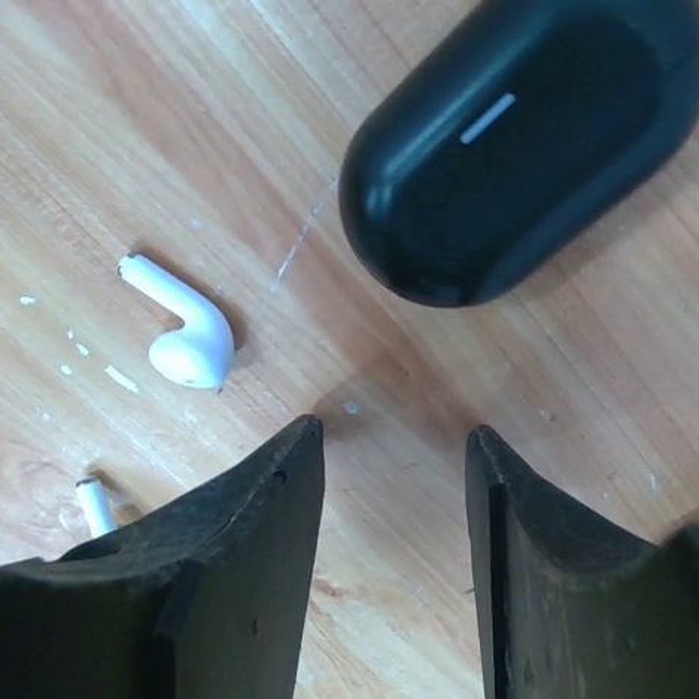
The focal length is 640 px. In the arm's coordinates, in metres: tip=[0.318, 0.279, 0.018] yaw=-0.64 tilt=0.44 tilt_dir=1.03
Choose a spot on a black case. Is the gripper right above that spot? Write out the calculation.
Black case: at (544, 111)
Spot straight below the gripper: (393, 426)
Gap right in the picture ≈ 0.028 m
Gap up in the picture ≈ 0.072 m
Picture right, in the arm's axes = (cos(yaw), sin(yaw)) = (cos(-0.64), sin(-0.64)) = (0.802, -0.597)
Picture up, in the arm's axes = (-sin(yaw), cos(yaw)) = (0.597, 0.802)
Move = gap right · picture right + gap up · picture up = 0.028 · (0.802, -0.597) + 0.072 · (0.597, 0.802) = (0.065, 0.041) m
New position = tip + move = (0.318, 0.279) + (0.065, 0.041) = (0.383, 0.320) m
Length of the move = √(0.065² + 0.041²) = 0.077 m
Lined up (within 0.02 m)? 0.077 ≥ 0.02, so no
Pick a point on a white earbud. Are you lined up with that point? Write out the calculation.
White earbud: at (190, 350)
Spot straight below the gripper: (393, 426)
Gap right in the picture ≈ -0.041 m
Gap up in the picture ≈ 0.025 m
Picture right, in the arm's axes = (cos(yaw), sin(yaw)) = (cos(-0.64), sin(-0.64)) = (0.802, -0.597)
Picture up, in the arm's axes = (-sin(yaw), cos(yaw)) = (0.597, 0.802)
Move = gap right · picture right + gap up · picture up = -0.041 · (0.802, -0.597) + 0.025 · (0.597, 0.802) = (-0.018, 0.045) m
New position = tip + move = (0.318, 0.279) + (-0.018, 0.045) = (0.300, 0.324) m
Length of the move = √((-0.018)² + 0.045²) = 0.048 m
Lined up (within 0.02 m)? 0.048 ≥ 0.02, so no
